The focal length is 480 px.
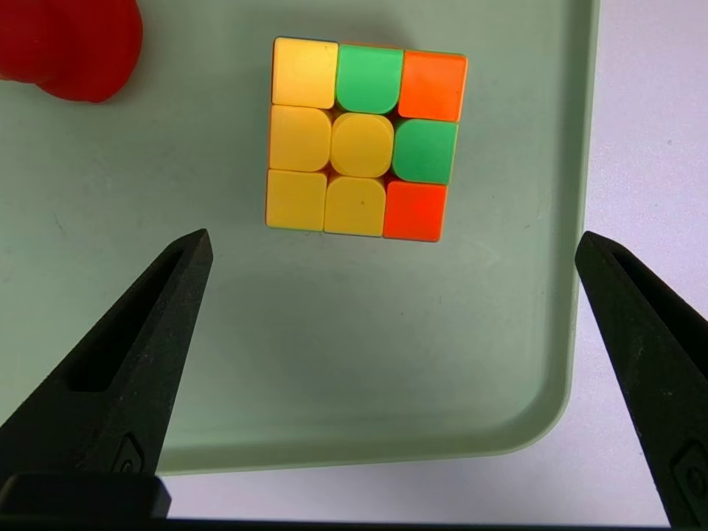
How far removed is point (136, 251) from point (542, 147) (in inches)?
6.98

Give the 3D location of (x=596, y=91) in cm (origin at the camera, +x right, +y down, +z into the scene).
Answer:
(9.7, -7.0, 19.1)

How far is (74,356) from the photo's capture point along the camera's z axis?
0.078 m

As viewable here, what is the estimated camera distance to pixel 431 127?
14.0cm

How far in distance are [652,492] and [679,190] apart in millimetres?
159

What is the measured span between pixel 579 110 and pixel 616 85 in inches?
0.79

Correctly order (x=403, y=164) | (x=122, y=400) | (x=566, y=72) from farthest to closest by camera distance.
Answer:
(x=566, y=72), (x=403, y=164), (x=122, y=400)

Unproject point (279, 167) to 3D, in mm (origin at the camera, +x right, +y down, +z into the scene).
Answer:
(-22, -29, 143)

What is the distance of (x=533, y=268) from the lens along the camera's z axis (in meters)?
0.211

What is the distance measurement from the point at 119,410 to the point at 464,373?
0.595 ft

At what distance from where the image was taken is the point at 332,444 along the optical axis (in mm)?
237

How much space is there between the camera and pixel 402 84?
13.6cm

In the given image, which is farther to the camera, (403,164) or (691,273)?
(691,273)

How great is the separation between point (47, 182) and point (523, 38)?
20.1cm

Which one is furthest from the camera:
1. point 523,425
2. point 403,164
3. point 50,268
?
point 523,425

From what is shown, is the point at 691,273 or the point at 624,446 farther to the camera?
the point at 624,446

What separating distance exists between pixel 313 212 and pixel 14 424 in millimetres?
97

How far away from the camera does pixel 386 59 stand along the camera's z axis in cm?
13.4

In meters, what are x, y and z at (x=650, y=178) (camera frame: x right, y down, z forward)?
(0.125, -0.037, 0.201)

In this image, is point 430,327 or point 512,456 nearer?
point 430,327

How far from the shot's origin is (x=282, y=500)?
251 mm

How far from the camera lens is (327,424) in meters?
0.235

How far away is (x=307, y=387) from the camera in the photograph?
0.751 feet
